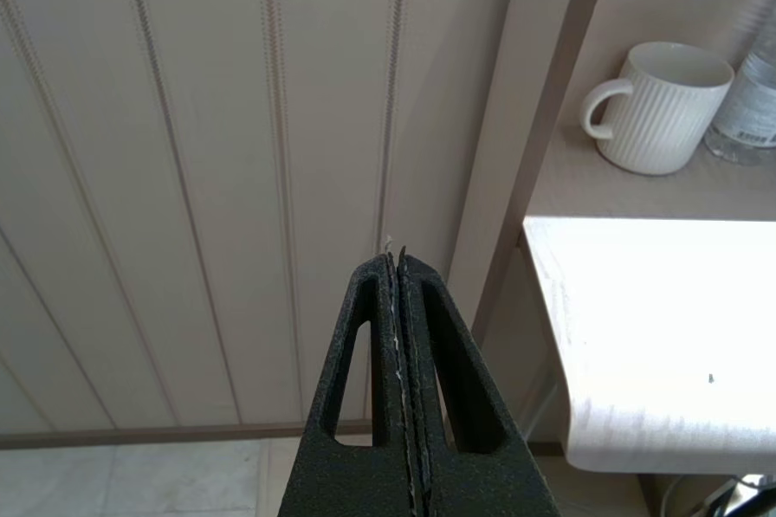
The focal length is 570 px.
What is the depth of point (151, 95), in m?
0.63
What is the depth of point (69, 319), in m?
0.92
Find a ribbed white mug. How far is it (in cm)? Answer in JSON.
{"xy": [657, 125], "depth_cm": 52.2}
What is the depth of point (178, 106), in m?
0.64
